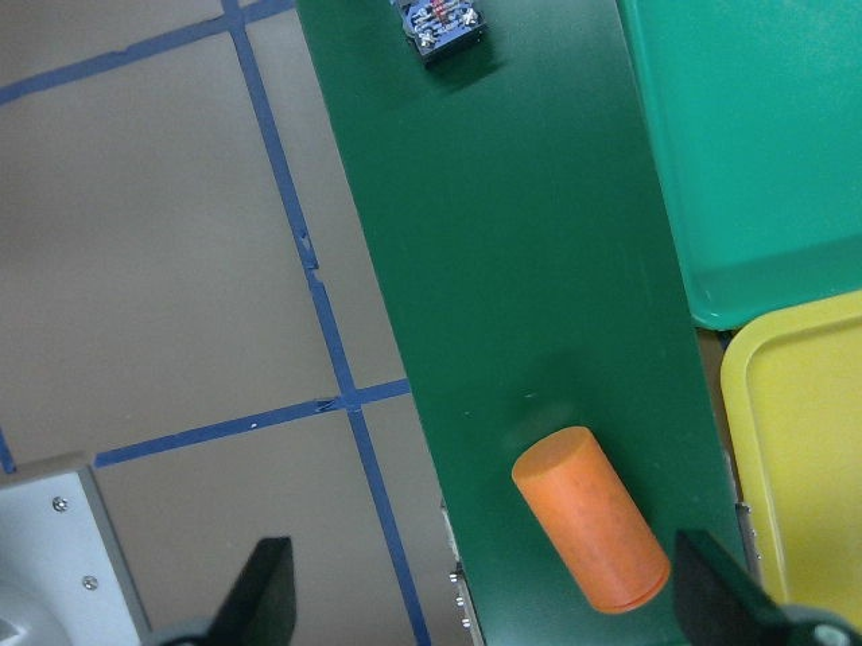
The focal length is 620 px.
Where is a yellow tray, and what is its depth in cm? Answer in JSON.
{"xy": [791, 369], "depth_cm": 38.5}
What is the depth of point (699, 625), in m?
0.13
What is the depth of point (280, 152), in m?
0.39
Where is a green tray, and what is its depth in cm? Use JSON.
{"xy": [749, 84], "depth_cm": 36.0}
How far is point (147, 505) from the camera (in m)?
0.43
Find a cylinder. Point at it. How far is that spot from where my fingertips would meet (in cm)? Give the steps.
Where the fingertips would meet: pixel (480, 553), depth: about 16.0 cm
Cylinder: pixel (570, 485), depth: about 29.7 cm
Ahead = object depth - fingertip depth = 29.7 - 16.0 = 13.7 cm
Right of the fingertips: about 5.2 cm
Down from the fingertips: about 1.9 cm
Total distance = sqrt(ahead^2 + right^2 + down^2) = sqrt(13.7^2 + 5.2^2 + 1.9^2) = 14.8 cm
